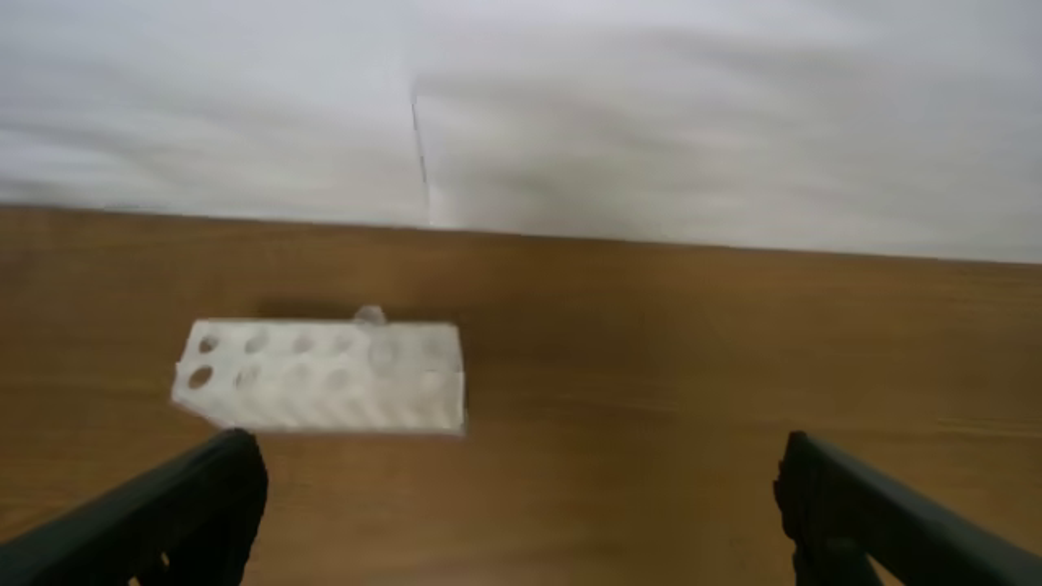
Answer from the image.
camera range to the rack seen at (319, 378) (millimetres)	355
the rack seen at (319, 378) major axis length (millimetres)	191
